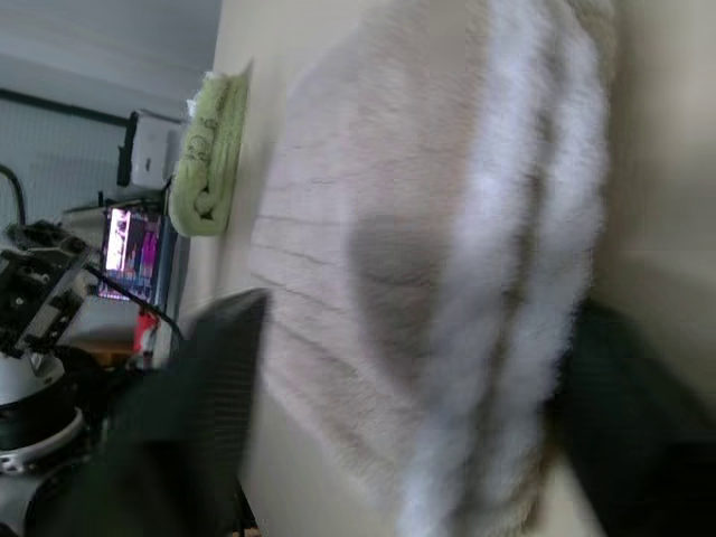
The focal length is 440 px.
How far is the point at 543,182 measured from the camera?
7.6 cm

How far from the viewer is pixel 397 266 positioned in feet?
0.338

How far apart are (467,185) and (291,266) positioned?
98 mm

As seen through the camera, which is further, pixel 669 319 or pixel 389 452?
pixel 389 452

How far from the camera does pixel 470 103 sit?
0.088 m

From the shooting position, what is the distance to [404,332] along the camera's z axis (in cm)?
10.0

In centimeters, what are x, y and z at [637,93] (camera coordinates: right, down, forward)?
(5.1, -3.1, 7.9)

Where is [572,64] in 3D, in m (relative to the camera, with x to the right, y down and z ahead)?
(0.039, -0.037, 0.079)

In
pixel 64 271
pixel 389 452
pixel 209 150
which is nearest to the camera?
pixel 389 452

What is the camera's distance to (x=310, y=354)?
0.147 metres

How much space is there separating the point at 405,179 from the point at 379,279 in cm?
2.5

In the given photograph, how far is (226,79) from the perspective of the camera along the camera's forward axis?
398 millimetres

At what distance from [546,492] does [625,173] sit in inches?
2.42

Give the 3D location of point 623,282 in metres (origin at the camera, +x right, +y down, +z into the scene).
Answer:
(0.047, 0.003, 0.077)

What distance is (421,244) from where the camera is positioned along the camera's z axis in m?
0.098

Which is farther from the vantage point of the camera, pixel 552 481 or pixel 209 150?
pixel 209 150

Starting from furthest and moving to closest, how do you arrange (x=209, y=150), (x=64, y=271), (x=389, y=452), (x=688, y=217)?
(x=209, y=150) → (x=64, y=271) → (x=389, y=452) → (x=688, y=217)

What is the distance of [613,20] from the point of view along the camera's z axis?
8.1cm

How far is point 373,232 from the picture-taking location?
4.50 inches

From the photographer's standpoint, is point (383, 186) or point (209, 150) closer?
point (383, 186)

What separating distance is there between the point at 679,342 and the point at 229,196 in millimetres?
387

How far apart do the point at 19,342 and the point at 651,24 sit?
286 mm

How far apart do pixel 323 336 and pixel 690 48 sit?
108mm
